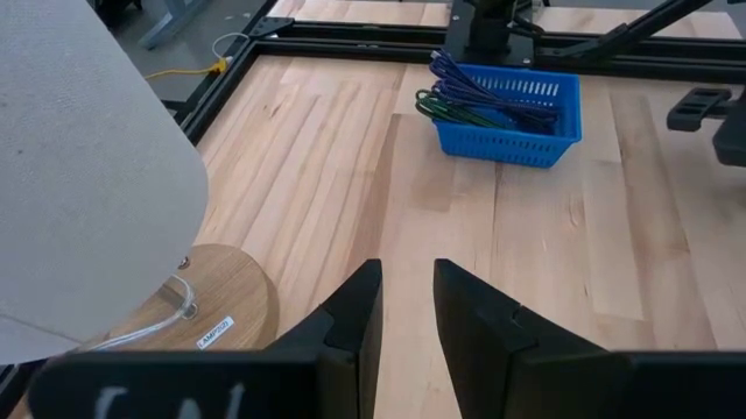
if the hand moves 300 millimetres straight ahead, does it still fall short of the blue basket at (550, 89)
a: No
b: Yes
b
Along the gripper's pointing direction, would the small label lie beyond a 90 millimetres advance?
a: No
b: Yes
b
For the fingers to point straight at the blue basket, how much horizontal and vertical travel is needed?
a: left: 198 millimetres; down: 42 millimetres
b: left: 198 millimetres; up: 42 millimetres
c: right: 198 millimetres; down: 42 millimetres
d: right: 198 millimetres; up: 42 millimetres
d
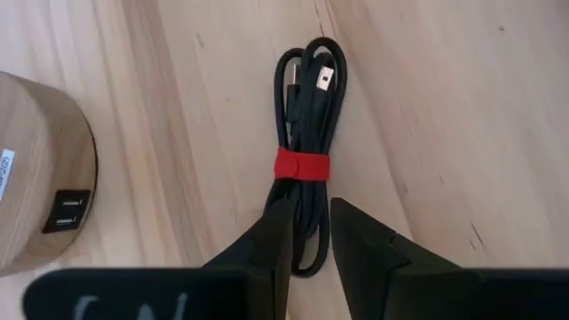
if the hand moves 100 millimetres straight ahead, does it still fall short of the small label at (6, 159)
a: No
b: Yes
a
